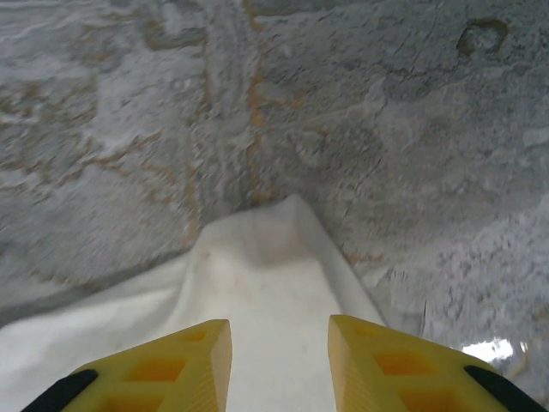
Q: Which is farther out, pixel <291, 106> or pixel <379, 366>?
A: Pixel <291, 106>.
Q: Would pixel <33, 21> be farther from the viewpoint than pixel <204, 382>?
A: Yes.
Q: Depth to pixel <509, 247>, please.
A: 11.1 centimetres.
